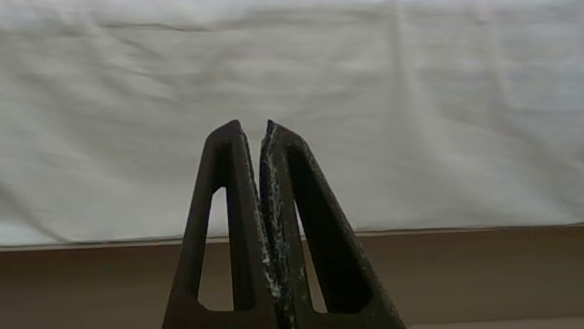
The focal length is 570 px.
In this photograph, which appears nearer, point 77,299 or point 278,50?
point 278,50

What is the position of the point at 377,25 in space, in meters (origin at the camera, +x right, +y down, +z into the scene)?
(0.062, -0.105, 0.445)

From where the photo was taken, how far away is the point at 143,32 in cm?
42.2

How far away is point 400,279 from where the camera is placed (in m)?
0.774

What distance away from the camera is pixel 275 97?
46.5 cm

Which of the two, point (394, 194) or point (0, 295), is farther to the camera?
point (0, 295)

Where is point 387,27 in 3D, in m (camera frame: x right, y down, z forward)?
(0.070, -0.103, 0.446)

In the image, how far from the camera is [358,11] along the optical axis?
0.438 metres

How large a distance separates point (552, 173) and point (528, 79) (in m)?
0.104

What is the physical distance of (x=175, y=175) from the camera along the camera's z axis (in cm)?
50.1

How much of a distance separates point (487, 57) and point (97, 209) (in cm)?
35.2

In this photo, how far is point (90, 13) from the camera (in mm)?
412

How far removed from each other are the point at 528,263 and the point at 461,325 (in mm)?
140

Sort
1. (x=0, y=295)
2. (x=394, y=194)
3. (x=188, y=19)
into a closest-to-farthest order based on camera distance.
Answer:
(x=188, y=19) → (x=394, y=194) → (x=0, y=295)

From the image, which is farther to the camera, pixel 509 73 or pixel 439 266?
pixel 439 266

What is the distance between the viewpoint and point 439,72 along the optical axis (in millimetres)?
469

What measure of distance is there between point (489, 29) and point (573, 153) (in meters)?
0.149

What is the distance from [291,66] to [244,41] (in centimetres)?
4.2

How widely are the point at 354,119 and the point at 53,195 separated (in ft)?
0.889

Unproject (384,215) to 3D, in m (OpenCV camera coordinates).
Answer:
(0.083, 0.048, 0.547)

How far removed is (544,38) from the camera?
1.535ft

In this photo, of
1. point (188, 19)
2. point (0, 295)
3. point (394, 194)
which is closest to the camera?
point (188, 19)

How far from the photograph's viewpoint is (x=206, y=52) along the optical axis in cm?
43.6
